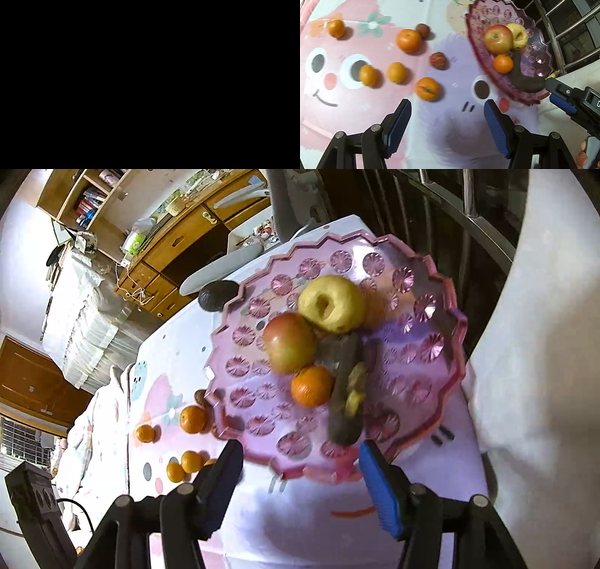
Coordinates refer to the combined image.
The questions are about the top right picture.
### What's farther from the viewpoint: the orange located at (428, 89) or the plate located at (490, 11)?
plate

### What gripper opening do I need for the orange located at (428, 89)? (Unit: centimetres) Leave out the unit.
4.1

